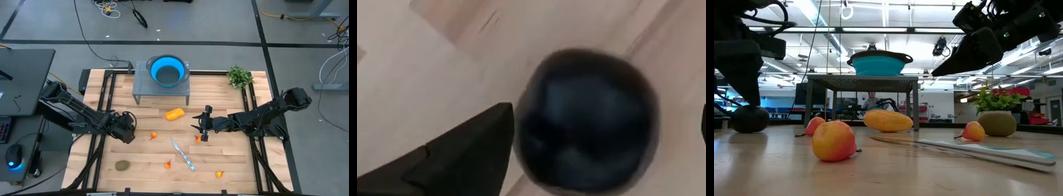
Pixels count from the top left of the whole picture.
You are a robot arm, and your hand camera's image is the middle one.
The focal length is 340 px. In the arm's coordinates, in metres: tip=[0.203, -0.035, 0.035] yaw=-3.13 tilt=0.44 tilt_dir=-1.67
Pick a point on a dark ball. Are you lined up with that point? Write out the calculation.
Dark ball: at (586, 122)
Spot straight below the gripper: (607, 119)
Gap right in the picture ≈ -0.008 m
Gap up in the picture ≈ -0.001 m
Picture right, in the arm's axes = (cos(yaw), sin(yaw)) = (cos(-3.13), sin(-3.13)) = (-1.000, -0.012)
Picture up, in the arm's axes = (-sin(yaw), cos(yaw)) = (0.012, -1.000)
Move = gap right × picture right + gap up × picture up = -0.008 × (-1.000, -0.012) + (-0.001) × (0.012, -1.000) = (0.008, 0.001) m
New position = tip + move = (0.203, -0.035) + (0.008, 0.001) = (0.211, -0.034) m
Distance to move = √(0.008² + 0.001²) = 0.008 m
Lined up (within 0.02 m)? 0.008 < 0.02, so yes
